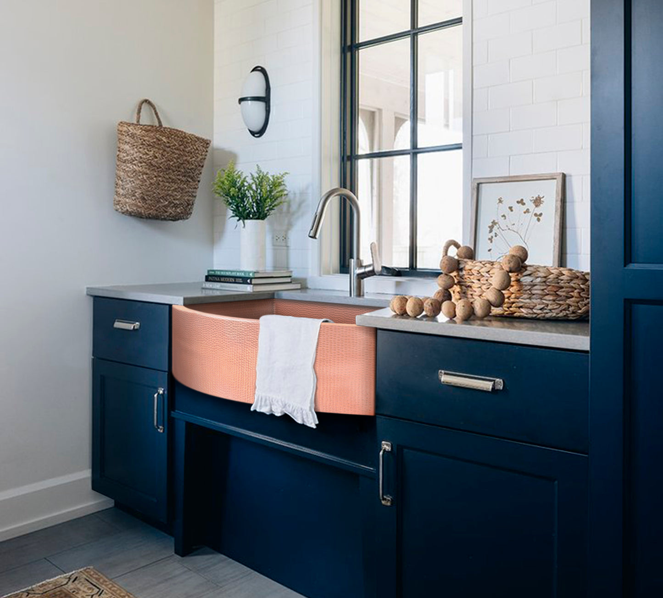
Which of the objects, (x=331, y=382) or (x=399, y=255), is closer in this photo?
(x=331, y=382)

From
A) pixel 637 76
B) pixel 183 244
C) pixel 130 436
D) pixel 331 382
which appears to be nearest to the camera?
pixel 637 76

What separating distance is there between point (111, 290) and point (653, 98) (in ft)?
6.82

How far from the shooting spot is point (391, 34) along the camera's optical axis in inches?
109

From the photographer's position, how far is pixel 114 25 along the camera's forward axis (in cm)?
283

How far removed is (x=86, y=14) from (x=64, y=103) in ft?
1.31

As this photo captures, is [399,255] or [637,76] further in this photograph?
[399,255]

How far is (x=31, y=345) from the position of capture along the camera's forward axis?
262cm

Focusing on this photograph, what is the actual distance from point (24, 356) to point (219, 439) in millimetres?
894

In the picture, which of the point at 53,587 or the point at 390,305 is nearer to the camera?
the point at 390,305

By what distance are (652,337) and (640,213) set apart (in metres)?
0.24

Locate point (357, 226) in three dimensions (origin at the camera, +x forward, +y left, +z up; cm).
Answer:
(254, -10, 28)

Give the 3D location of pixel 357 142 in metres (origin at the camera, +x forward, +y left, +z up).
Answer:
(2.90, -0.11, 0.69)

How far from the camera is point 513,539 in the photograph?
4.86 feet

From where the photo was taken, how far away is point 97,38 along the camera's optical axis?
9.11ft

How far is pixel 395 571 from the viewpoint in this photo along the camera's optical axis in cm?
168

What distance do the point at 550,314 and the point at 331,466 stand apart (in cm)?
79

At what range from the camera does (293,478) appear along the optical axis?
2.10 m

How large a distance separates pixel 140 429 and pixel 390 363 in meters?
1.27

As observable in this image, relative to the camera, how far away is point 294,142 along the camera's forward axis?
291 centimetres

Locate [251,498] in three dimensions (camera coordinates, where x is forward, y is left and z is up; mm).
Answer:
(2242, 273, -680)

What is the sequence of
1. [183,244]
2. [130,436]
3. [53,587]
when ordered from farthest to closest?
1. [183,244]
2. [130,436]
3. [53,587]

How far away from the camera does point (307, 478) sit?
6.74 feet
